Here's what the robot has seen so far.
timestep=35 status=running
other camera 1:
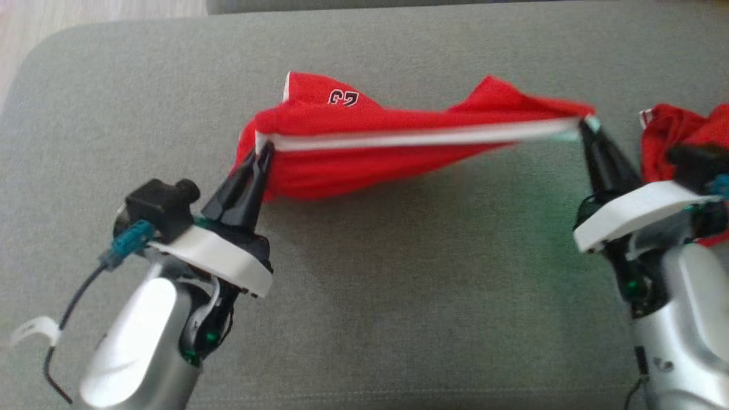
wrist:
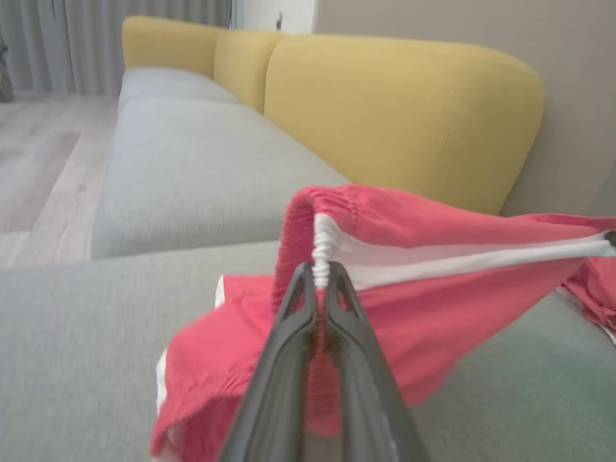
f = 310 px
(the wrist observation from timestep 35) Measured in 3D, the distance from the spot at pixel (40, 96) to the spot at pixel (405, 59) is 3209 millimetres.
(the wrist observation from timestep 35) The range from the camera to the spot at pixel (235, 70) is 1853 millimetres.
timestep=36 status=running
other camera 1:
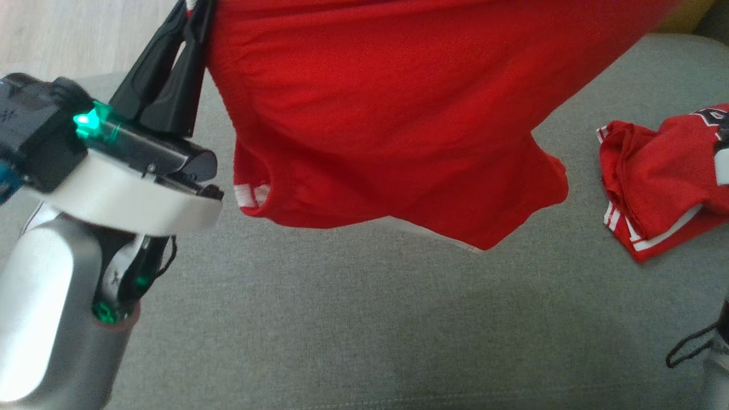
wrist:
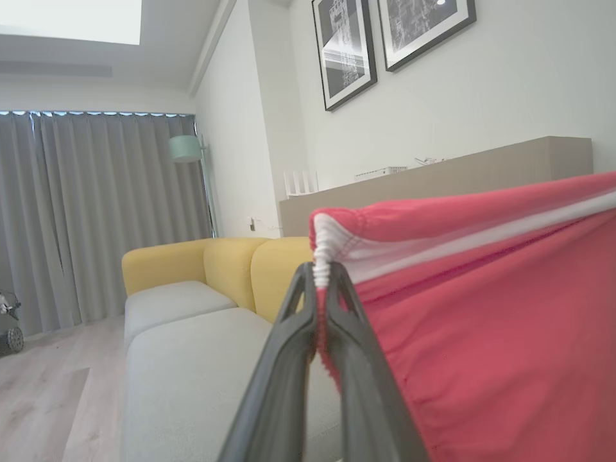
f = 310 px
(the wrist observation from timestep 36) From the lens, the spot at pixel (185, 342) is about 1165 millimetres away.
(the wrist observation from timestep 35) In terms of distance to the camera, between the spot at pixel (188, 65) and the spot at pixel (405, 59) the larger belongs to the spot at pixel (188, 65).
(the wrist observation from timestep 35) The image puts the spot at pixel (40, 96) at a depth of 2640 millimetres.
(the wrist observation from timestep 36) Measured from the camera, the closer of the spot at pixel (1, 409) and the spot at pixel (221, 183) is the spot at pixel (1, 409).
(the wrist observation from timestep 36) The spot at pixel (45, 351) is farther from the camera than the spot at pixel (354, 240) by 2231 millimetres.
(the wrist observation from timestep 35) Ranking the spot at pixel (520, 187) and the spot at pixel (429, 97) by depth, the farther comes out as the spot at pixel (520, 187).
